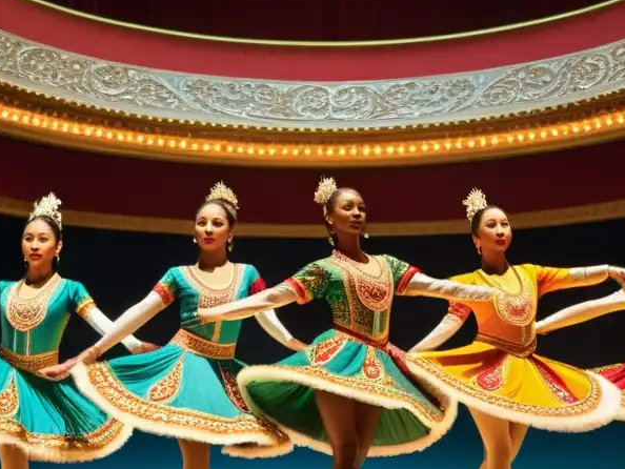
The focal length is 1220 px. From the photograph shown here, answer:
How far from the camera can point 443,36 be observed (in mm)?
8549

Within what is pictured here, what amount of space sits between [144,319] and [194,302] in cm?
18

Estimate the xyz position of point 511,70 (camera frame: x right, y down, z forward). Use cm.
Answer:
(130, -107, 795)

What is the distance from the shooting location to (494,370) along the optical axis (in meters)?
3.97

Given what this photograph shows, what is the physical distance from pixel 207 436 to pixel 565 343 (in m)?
5.34

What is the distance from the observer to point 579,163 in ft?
26.1

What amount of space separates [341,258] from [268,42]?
14.7 feet

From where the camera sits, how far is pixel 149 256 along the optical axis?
28.9ft

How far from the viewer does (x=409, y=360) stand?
394 cm

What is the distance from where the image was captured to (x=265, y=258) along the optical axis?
893cm

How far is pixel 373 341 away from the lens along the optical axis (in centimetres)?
391

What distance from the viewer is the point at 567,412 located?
151 inches

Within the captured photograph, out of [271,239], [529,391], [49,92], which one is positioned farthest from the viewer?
[271,239]

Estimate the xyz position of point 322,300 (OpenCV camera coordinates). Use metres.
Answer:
(0.07, 0.48, 8.88)

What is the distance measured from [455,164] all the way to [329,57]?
1123mm

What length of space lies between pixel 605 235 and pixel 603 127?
1.27 metres

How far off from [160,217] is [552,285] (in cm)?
440

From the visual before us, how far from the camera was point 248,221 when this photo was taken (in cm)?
845

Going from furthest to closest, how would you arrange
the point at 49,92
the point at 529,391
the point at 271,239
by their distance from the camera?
1. the point at 271,239
2. the point at 49,92
3. the point at 529,391

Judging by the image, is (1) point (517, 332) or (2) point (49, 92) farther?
(2) point (49, 92)

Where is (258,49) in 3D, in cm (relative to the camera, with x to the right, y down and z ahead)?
(-36, -125, 830)

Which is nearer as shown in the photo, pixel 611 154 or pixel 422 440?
pixel 422 440

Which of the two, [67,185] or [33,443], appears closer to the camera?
[33,443]
